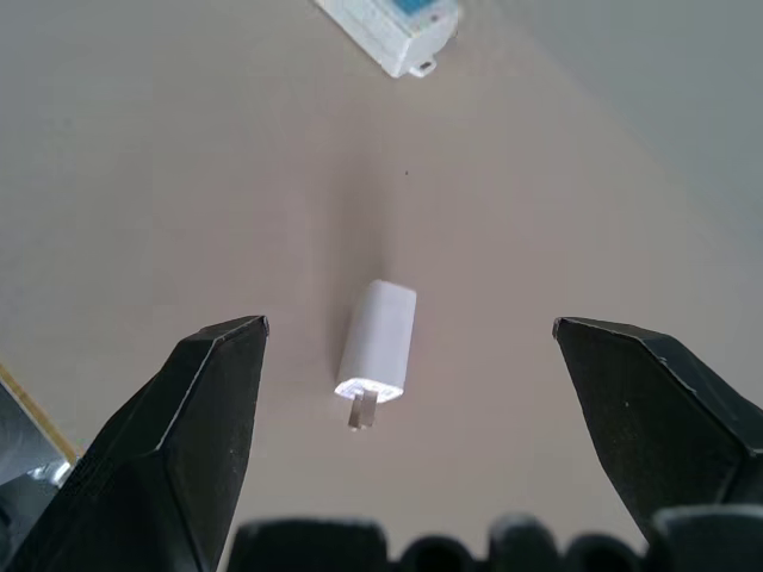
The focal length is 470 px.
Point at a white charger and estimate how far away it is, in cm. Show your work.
Pixel: (380, 339)
Edge pixels: (362, 428), (388, 283)
Apparent size = sqrt((388 - 362)**2 + (428 - 283)**2) = 147 px
True size ~ 6.6 cm
Distance = focal length * true size / apparent size = 470 * 6.6 / 147 = 21.1 cm
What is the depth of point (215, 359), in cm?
7.3
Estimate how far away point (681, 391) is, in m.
0.066
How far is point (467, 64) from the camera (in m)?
0.358
